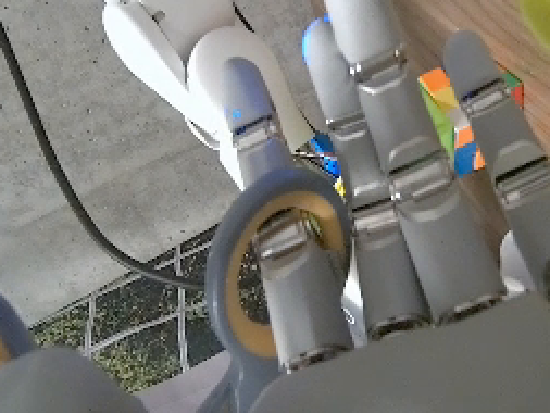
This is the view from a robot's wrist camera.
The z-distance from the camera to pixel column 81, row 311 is 1108 mm.
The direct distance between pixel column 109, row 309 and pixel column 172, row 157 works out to 327 mm.
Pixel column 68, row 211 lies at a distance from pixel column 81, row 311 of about 202 mm.
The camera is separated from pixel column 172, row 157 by 1065 mm.
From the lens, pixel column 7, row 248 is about 1104 mm away.
